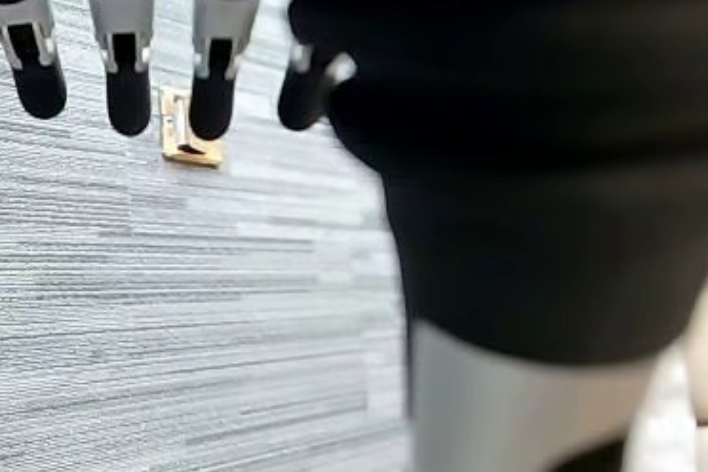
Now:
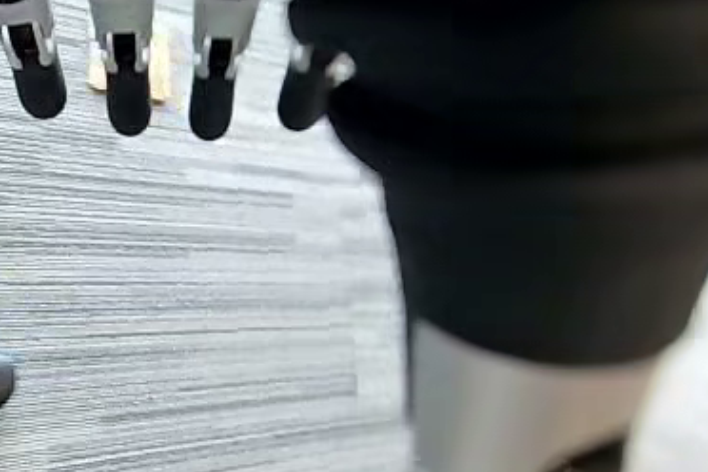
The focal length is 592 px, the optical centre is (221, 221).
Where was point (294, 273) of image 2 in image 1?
[323, 310]
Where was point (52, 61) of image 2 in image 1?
on the gripper
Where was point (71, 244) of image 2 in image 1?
[164, 296]
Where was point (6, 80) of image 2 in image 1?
[114, 158]
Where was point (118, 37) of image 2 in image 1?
on the gripper
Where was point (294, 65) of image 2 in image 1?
on the gripper
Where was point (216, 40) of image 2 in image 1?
on the gripper
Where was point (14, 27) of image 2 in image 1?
on the gripper
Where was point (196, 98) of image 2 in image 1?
on the gripper
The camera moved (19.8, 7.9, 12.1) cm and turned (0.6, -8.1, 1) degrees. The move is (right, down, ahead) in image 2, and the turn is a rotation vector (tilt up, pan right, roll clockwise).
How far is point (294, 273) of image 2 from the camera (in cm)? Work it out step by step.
Match in image 1: (323, 310)
Lens distortion: small
Corrected for the turn = (323, 310) rotated by (-0.6, 8.1, -1) degrees = (414, 317)
Shift in x = 414 - 294 = 120 px
Pixels from centre = 414 - 221 = 193 px
Depth = (focal length * move right - pixels from centre * move ahead) / shift = (592 * 19.8 - 193 * 12.1) / 120 = (11721.6 - 2335.3) / 120 = 9386.3 / 120 = 78.2 cm
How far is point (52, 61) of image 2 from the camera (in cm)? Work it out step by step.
Match in image 1: it moves with the camera, so can't triangulate
Depth ~ 17.0 cm
